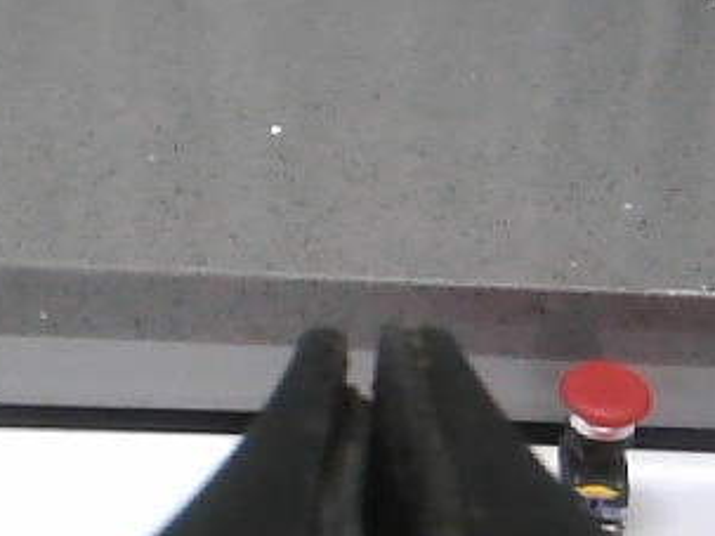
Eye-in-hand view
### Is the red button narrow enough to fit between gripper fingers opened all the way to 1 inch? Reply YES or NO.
NO.

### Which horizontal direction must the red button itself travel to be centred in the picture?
Left.

